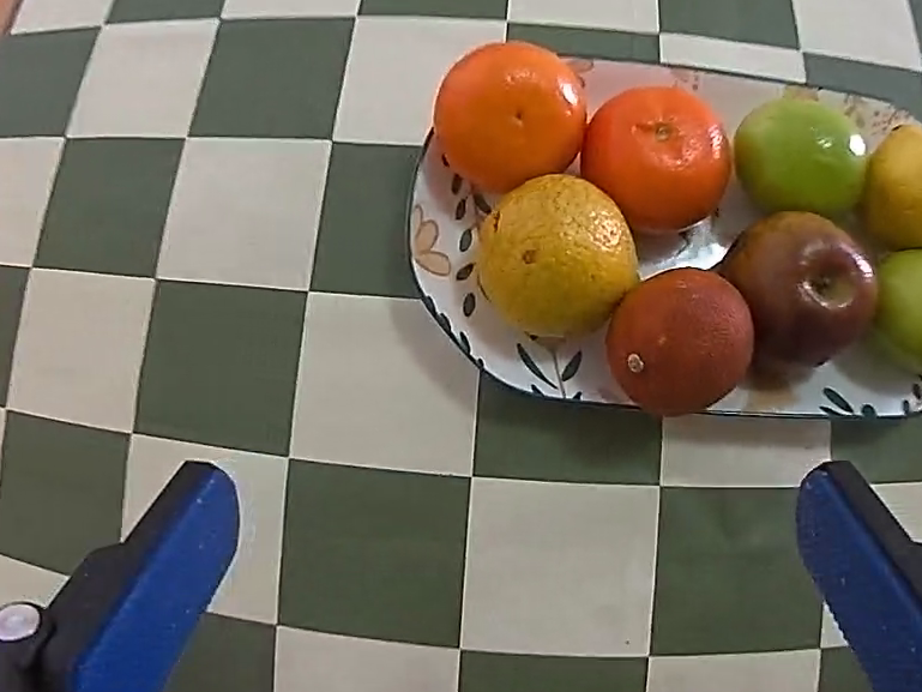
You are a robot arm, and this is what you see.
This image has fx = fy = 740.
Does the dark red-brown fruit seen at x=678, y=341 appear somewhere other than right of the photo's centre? no
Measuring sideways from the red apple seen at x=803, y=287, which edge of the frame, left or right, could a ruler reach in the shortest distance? right
